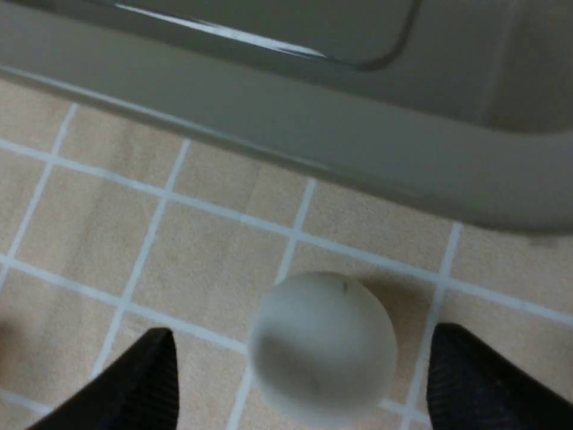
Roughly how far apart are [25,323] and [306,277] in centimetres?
10.5

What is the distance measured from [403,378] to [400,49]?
0.359 feet

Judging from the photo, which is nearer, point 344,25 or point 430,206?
point 430,206

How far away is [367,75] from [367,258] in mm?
64

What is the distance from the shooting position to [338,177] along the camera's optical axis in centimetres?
8.7

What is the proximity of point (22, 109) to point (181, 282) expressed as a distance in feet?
0.32

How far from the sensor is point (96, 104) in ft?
0.33

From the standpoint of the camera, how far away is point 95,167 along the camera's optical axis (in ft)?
0.65

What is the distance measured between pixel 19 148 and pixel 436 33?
15.7 centimetres

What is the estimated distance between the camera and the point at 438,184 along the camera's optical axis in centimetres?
8.2

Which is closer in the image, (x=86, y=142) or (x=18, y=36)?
(x=18, y=36)

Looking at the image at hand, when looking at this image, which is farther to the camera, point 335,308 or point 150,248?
point 150,248

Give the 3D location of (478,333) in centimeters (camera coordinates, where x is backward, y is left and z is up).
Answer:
(-16.1, -5.7, -3.5)

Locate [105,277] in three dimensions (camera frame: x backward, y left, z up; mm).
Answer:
(-184, 62, -21)

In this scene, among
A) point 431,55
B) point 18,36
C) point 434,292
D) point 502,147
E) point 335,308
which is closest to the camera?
point 502,147

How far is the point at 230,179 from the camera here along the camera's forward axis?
187 mm

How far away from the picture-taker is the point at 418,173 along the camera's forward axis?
8.3 cm

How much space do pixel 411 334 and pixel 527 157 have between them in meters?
0.09

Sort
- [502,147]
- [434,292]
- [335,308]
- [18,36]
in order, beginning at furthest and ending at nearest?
1. [434,292]
2. [335,308]
3. [18,36]
4. [502,147]

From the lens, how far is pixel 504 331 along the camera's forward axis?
16.0 centimetres

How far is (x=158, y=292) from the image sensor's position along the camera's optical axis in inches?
7.09

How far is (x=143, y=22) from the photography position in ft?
0.69

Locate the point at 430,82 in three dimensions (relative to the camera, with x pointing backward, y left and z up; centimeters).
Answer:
(-18.4, -4.9, 4.5)
